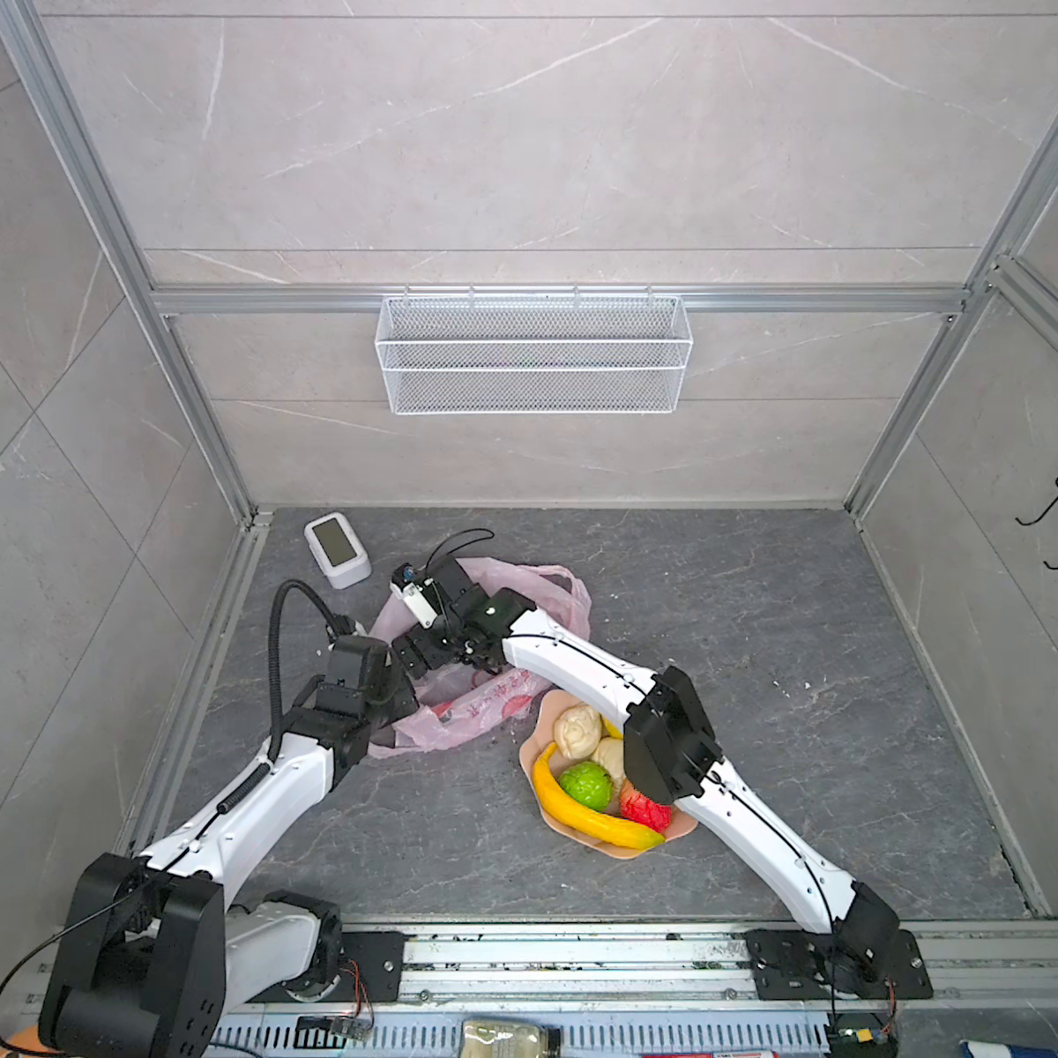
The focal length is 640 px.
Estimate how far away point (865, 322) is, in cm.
98.9
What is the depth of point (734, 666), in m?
1.015
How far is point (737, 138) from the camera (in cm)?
79.4
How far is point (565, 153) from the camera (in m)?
0.801
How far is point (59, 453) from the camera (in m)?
0.781
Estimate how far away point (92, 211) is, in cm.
82.4
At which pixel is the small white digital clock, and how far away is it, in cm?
(339, 552), 110.4 cm
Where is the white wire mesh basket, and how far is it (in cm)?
(429, 363), 90.1 cm
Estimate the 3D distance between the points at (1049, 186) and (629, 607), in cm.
78.7
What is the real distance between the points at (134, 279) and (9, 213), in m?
0.192
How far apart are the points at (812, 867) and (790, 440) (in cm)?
74.1
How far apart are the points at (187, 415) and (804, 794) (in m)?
1.112
